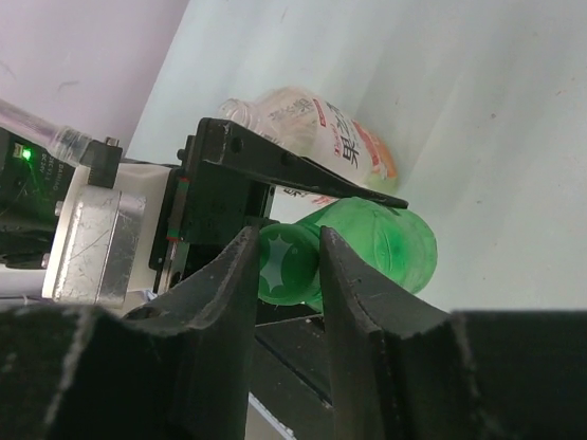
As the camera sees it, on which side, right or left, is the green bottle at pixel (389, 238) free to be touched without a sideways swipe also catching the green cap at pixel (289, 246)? right
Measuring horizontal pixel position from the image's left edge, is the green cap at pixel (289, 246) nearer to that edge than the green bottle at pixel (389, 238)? yes
